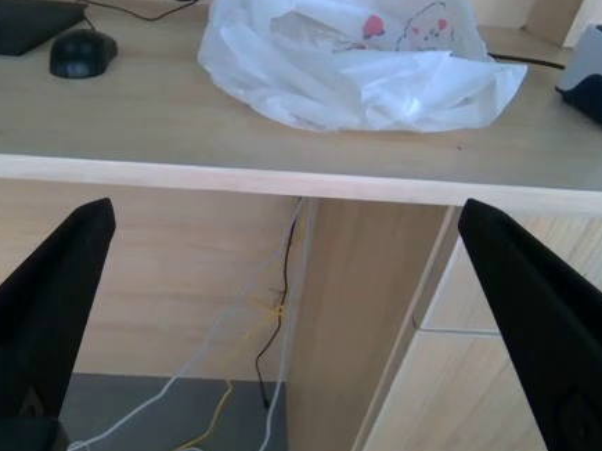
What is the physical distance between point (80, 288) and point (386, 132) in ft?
0.95

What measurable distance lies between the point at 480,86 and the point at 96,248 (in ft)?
0.82

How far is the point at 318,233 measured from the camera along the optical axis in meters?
0.77

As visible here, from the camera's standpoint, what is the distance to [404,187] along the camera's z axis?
301 mm

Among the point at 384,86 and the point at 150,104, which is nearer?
the point at 384,86

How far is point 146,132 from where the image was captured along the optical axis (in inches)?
12.28

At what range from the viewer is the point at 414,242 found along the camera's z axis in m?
0.39

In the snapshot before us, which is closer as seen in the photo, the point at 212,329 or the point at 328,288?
the point at 328,288

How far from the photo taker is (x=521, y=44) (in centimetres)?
62.3

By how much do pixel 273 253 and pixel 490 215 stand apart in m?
0.76

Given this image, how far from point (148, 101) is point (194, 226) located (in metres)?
0.50

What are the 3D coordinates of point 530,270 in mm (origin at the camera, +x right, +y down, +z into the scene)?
(51, 10, 105)

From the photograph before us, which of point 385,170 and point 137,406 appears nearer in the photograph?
point 385,170

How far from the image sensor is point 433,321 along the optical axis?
1.258 ft

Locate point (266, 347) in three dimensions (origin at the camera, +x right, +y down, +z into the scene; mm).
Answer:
(-81, 280, 1021)

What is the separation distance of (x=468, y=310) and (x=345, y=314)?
23.8 centimetres

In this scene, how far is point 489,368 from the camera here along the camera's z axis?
0.42 meters

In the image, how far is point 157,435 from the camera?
98.1cm

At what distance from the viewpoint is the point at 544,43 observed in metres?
0.63

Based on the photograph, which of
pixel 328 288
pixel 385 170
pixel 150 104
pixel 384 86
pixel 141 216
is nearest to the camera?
pixel 384 86

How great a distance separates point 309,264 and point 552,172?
53.8cm

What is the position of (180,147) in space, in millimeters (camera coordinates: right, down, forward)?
(-82, -52, 299)

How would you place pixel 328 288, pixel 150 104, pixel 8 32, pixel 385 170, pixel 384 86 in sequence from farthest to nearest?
pixel 328 288 → pixel 8 32 → pixel 150 104 → pixel 385 170 → pixel 384 86
